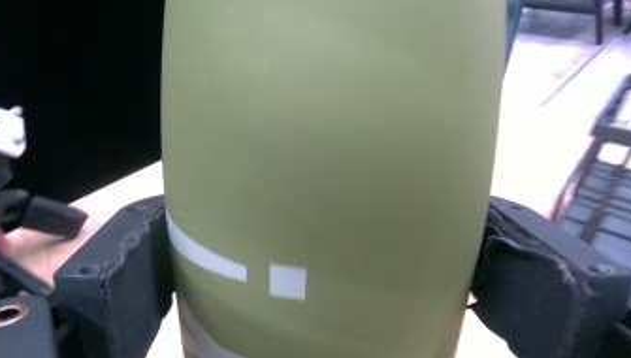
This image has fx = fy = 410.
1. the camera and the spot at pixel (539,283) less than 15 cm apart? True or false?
True.
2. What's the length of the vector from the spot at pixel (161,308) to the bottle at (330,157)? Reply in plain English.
Close to 5.1 cm.
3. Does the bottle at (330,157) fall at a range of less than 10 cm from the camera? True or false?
True.
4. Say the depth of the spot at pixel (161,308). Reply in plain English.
Looks like 8.4 cm.
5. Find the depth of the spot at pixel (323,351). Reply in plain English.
7.2 cm.
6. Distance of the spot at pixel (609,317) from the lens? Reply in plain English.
I'd say 6.7 cm.
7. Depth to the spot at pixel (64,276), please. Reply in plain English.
Somewhere near 6.2 cm.
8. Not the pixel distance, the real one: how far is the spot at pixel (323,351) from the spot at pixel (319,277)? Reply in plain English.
The distance is about 1.5 cm.
